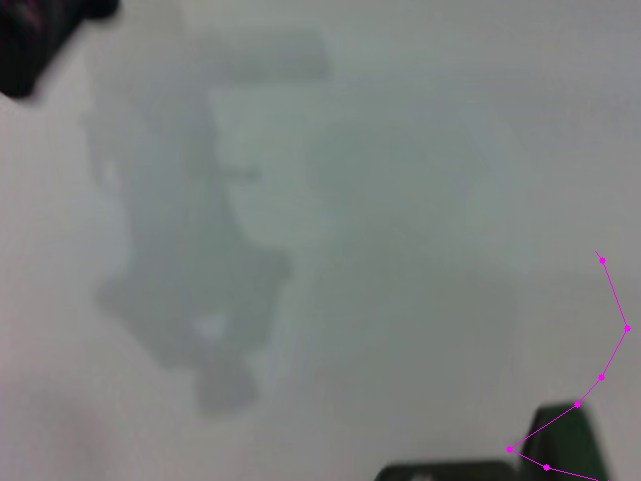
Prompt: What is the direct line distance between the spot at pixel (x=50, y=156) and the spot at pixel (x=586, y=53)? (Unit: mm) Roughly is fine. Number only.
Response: 375

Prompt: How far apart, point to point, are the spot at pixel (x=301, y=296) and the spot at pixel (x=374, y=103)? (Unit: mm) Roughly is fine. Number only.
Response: 152

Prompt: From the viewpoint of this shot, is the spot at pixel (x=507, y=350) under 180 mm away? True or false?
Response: false

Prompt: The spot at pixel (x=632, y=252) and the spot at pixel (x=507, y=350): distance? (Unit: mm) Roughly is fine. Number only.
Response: 114

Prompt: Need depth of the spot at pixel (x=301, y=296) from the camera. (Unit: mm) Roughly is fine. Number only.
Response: 342

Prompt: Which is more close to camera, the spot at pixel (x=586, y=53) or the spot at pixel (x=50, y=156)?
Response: spot at pixel (x=50, y=156)

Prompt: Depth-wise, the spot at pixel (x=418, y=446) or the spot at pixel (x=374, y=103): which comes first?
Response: spot at pixel (x=418, y=446)

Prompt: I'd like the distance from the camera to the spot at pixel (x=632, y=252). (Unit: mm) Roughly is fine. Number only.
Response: 400

